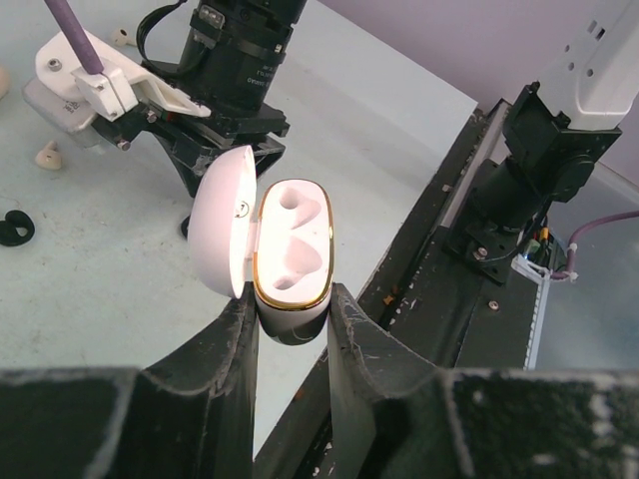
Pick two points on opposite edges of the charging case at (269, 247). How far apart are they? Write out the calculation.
Real size ≈ 4.3 cm
Edge pixels: (193, 205), (331, 281)
Apparent size = √((331 − 193)² + (281 − 205)²) = 158 px
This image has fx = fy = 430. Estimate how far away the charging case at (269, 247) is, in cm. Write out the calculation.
Distance from the camera = focal length × real size / apparent size = 430 × 4.3 / 158 = 11.7 cm
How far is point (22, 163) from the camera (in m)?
0.327
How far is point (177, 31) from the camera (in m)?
0.509
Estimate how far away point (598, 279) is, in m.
0.488
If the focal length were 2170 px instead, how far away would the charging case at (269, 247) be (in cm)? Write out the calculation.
Distance from the camera = focal length × real size / apparent size = 2170 × 4.3 / 158 = 59.1 cm
